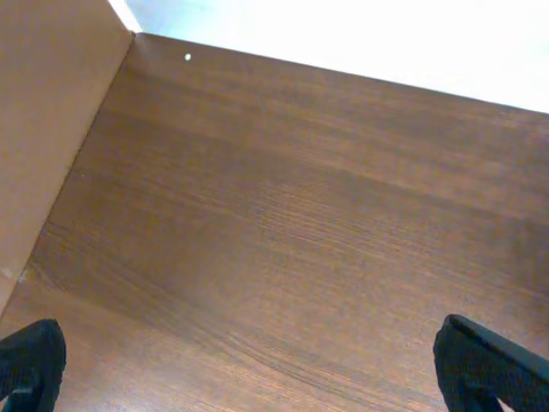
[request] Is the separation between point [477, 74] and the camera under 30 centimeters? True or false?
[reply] false
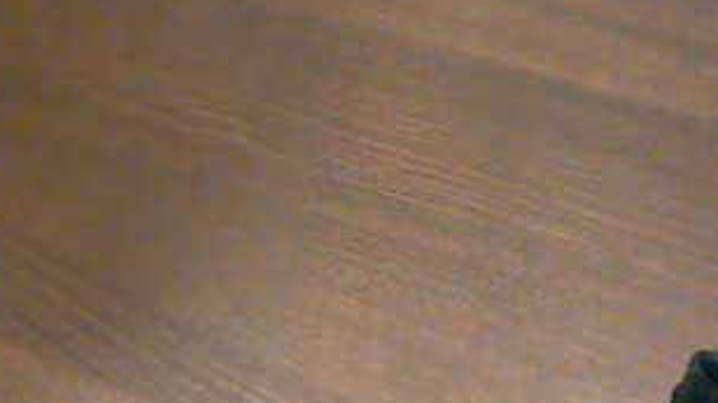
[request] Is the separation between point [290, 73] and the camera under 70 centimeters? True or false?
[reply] true
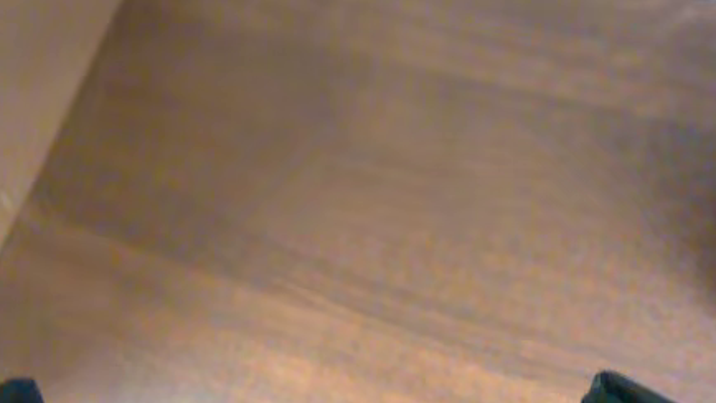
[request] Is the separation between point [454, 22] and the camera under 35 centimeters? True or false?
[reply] false
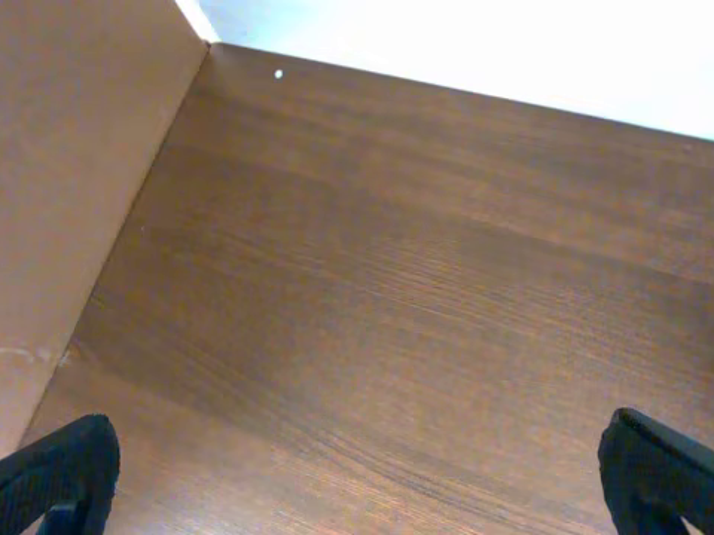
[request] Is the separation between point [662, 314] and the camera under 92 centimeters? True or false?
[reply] true
